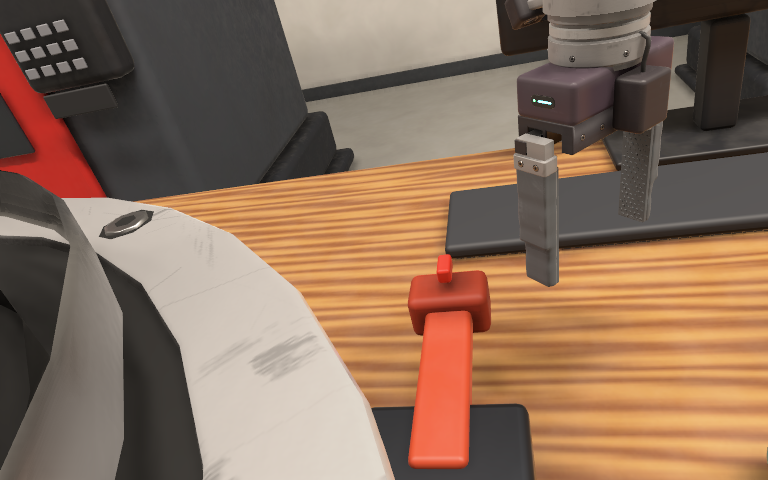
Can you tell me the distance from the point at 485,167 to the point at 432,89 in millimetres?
3147

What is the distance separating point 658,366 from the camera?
0.495 m

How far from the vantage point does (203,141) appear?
180.4 centimetres

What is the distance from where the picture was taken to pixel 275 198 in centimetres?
100.0

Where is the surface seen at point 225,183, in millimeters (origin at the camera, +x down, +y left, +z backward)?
(-204, 572, -1915)

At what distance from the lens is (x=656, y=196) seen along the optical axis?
0.690 meters

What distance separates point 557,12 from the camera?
33.4 cm

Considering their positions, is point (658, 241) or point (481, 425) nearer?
point (481, 425)

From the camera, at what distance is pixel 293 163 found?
2.398 metres

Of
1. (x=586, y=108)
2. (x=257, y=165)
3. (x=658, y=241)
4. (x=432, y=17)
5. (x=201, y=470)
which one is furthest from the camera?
(x=432, y=17)

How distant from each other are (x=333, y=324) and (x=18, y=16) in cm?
139.4

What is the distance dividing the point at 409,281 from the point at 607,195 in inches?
11.55

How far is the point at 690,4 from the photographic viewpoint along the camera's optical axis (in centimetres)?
72.6

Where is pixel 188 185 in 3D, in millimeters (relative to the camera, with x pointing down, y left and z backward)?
(-180, 646, -1753)

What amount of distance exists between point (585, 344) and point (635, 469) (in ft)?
0.460

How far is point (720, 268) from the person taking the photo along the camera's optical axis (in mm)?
585

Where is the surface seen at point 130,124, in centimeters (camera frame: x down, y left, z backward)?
(-36.0, 78.9, -165.3)

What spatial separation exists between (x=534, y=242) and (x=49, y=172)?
1840 millimetres

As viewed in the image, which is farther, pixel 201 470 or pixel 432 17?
pixel 432 17

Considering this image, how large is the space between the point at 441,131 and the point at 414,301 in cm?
282.9

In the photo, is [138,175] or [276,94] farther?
[276,94]

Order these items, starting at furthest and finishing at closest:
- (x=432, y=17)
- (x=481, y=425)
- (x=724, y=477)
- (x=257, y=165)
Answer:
(x=432, y=17) → (x=257, y=165) → (x=724, y=477) → (x=481, y=425)

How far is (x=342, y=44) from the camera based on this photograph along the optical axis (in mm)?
4108
